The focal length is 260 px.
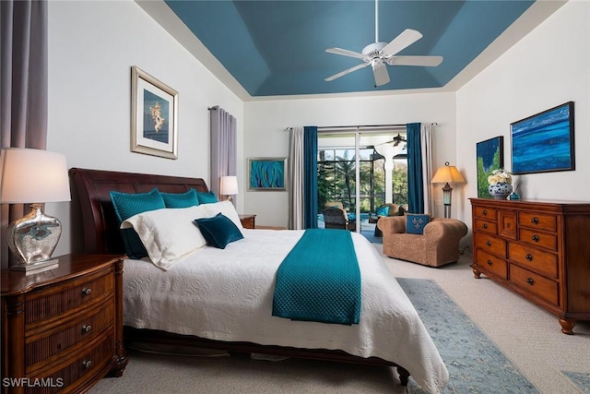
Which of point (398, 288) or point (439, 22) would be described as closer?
point (398, 288)

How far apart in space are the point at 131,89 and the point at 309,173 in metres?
3.29

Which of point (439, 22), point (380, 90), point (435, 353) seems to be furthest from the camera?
point (380, 90)

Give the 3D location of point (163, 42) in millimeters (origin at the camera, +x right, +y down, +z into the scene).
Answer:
(-1459, -1710, 2881)

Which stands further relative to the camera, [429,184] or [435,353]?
[429,184]

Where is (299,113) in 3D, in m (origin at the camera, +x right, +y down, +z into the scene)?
(0.08, -1.67, 5.16)

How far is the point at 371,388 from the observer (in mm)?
1495

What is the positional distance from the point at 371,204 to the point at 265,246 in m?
3.58

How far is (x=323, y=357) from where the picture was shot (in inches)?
61.1

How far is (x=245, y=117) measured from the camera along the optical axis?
5324 mm

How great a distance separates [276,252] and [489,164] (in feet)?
11.7

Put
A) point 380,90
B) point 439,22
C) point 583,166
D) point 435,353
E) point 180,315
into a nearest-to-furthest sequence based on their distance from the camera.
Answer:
point 435,353 → point 180,315 → point 583,166 → point 439,22 → point 380,90

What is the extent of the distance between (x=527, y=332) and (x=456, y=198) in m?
3.06

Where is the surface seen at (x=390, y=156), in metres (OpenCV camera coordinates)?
(1.93, -0.82, 5.24)

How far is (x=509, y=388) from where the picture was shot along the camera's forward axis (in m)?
1.51

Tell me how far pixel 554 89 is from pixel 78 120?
440cm

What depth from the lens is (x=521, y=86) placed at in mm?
3156

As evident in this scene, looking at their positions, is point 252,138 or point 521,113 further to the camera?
point 252,138

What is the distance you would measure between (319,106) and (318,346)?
4.45 meters

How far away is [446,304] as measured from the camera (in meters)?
2.60

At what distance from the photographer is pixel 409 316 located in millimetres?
1413

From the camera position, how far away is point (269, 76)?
444 centimetres

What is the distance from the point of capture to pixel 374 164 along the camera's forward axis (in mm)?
5301
